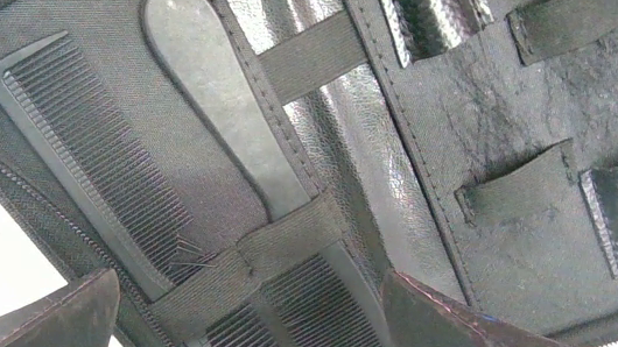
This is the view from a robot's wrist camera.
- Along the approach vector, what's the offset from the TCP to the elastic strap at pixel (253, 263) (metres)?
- 0.011 metres
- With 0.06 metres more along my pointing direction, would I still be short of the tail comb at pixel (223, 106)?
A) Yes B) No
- B
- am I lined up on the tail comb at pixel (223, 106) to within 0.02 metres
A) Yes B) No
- B
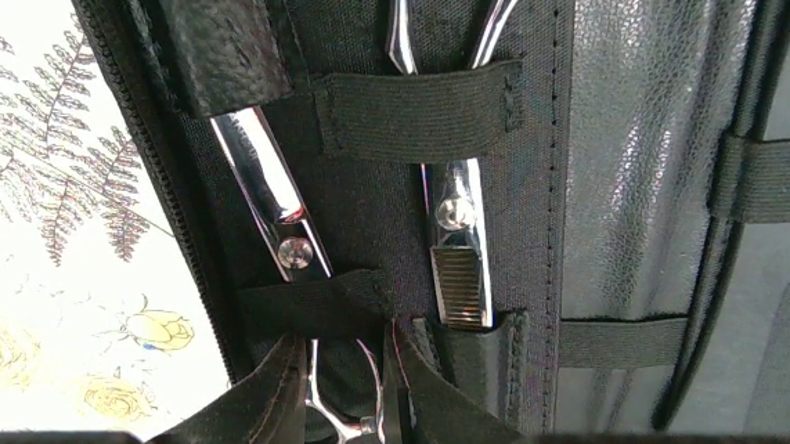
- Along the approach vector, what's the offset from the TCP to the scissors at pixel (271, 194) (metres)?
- 0.007 metres
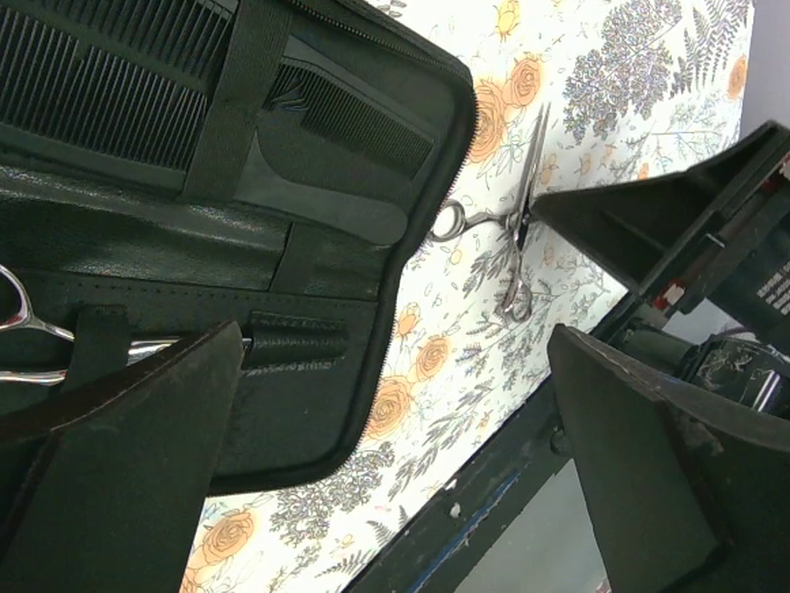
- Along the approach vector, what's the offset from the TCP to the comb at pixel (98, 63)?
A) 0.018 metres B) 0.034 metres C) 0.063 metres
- C
